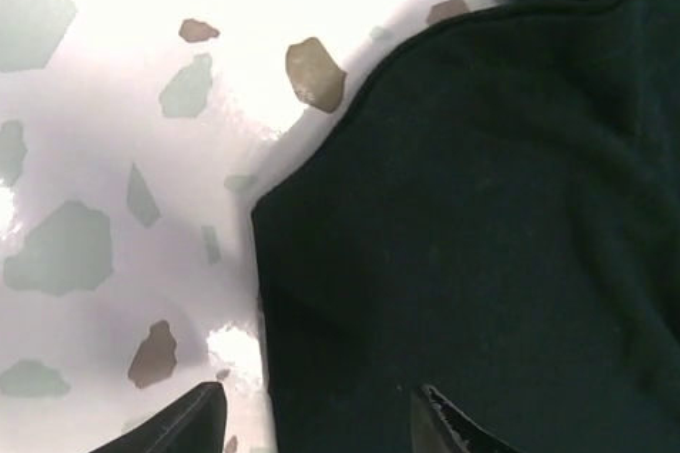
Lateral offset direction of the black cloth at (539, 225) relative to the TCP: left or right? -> right
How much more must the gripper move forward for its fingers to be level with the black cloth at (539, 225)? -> 60 millimeters
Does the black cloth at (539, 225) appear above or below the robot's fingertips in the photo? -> above
